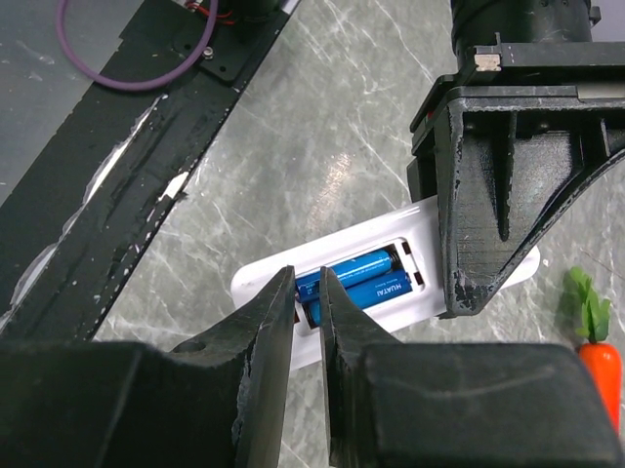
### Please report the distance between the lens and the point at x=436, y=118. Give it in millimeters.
~161 millimeters.

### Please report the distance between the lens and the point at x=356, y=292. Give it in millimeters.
~158 millimeters.

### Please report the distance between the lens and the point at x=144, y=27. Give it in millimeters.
~383 millimeters.

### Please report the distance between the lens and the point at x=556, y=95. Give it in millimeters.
~143 millimeters.

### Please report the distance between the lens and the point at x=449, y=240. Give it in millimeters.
~150 millimeters.

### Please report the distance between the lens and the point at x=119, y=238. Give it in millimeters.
~353 millimeters.

